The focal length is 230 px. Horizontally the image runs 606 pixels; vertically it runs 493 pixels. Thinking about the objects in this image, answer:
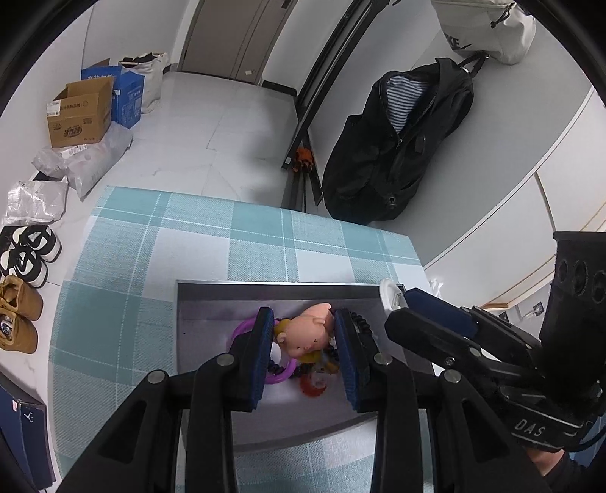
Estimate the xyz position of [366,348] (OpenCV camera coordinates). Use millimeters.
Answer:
(26, 36, 86)

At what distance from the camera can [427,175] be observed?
462mm

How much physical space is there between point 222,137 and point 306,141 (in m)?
0.463

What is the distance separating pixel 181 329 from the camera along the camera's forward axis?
156 mm

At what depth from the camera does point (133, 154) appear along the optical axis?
0.746 metres

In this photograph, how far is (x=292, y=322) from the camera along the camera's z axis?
112 mm

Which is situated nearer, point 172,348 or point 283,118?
point 172,348

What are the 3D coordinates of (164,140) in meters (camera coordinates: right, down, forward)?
(-0.662, -0.567, 0.868)

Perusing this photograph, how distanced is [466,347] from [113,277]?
0.246m

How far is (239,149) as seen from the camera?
3.409 ft

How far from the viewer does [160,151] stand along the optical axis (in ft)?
2.690

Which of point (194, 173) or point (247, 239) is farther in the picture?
point (194, 173)

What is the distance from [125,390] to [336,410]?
16.8cm

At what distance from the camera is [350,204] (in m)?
0.515

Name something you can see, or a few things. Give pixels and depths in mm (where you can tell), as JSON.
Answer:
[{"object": "purple ring", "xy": [242, 329]}, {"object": "teal checked tablecloth", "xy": [125, 273], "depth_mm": 157}, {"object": "open grey box", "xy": [273, 290], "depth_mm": 150}, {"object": "pink pig charm", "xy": [308, 334], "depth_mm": 106}, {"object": "black jacket", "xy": [394, 148], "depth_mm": 404}]

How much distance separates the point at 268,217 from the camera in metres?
0.264

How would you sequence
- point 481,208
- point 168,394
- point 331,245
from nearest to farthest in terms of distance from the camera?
point 168,394, point 331,245, point 481,208

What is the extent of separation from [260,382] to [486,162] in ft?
1.615
